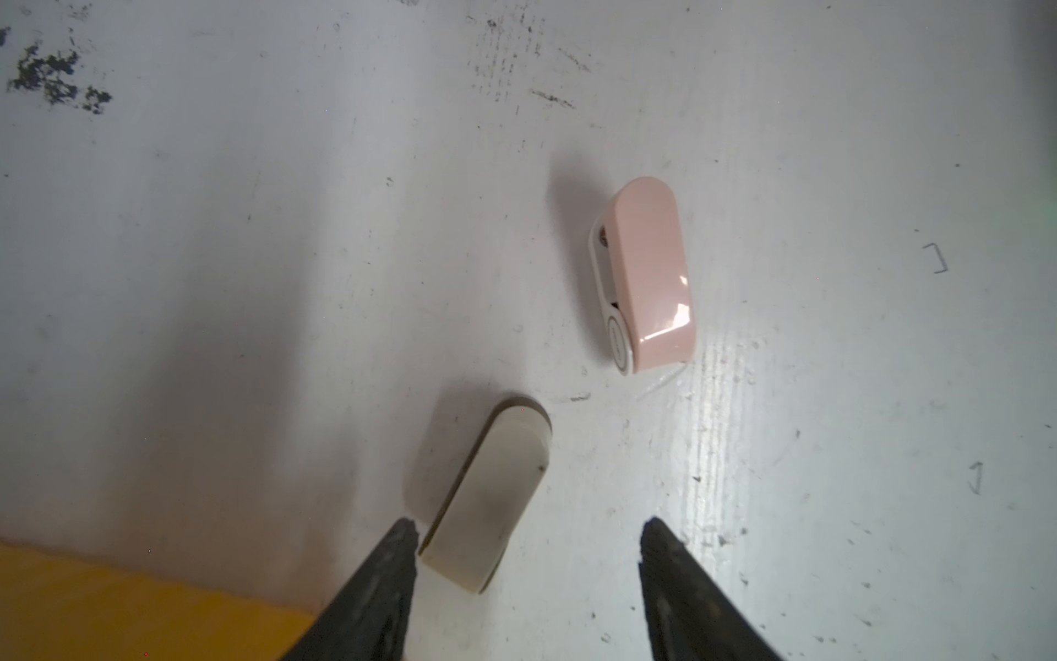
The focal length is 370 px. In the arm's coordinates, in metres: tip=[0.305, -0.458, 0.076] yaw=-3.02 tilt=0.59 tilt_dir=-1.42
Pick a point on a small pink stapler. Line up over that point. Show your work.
Small pink stapler: pixel (636, 237)
Where the gripper would land: (524, 501)
Error right in the image ≈ 0.039 m
Error up in the image ≈ 0.082 m
Image right, in the arm's axes = (cos(yaw), sin(yaw)) = (cos(-3.02), sin(-3.02)) = (-0.993, -0.121)
Image up, in the arm's axes = (-sin(yaw), cos(yaw)) = (0.121, -0.993)
Move = error right × image right + error up × image up = 0.039 × (-0.993, -0.121) + 0.082 × (0.121, -0.993) = (-0.029, -0.086) m
New position = tip + move = (0.305, -0.458) + (-0.029, -0.086) = (0.276, -0.544) m
Length of the move = √((-0.029)² + (-0.086)²) = 0.091 m
Lined up before the move (within 0.02 m)? 0.091 ≥ 0.02, so no
